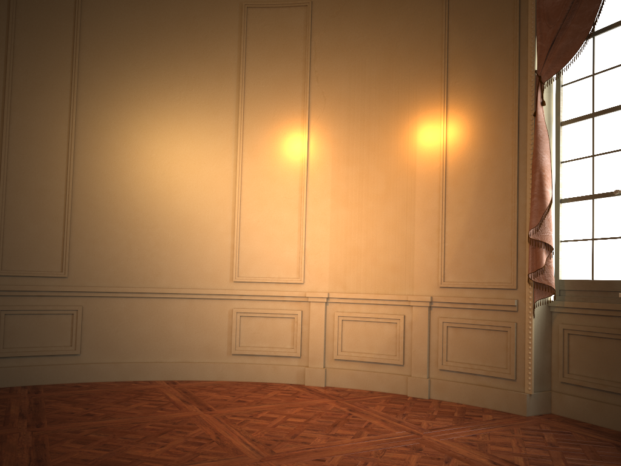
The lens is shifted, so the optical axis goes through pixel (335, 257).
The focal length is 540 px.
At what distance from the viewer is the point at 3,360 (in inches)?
185

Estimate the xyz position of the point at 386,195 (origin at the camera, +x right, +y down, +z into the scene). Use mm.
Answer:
(473, -585, 5018)

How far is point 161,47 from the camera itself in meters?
5.33

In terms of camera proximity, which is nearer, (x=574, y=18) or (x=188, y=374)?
(x=574, y=18)

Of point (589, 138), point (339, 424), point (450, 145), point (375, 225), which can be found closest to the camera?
point (339, 424)

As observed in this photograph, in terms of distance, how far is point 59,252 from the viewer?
16.2 feet

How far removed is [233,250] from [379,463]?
295 centimetres

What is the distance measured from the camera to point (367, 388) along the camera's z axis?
4.96 metres

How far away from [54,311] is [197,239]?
56.5 inches

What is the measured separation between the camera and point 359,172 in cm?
514

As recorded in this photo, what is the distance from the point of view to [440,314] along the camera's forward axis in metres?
4.69

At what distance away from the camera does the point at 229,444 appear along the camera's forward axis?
3.21m

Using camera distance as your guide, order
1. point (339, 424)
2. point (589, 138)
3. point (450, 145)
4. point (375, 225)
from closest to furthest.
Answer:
point (339, 424) < point (589, 138) < point (450, 145) < point (375, 225)

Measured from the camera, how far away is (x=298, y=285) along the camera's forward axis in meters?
5.25

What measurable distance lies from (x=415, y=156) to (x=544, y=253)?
4.89ft

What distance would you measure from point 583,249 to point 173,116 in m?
3.93

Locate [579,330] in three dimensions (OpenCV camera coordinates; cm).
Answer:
(185, 55, 407)

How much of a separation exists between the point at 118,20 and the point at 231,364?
11.5 ft

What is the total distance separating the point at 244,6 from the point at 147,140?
166cm

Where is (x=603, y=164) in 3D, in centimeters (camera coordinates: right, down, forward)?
(198, -69, 398)

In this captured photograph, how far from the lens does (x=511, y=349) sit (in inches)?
166

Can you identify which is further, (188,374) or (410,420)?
(188,374)

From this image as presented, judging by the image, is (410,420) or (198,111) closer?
(410,420)
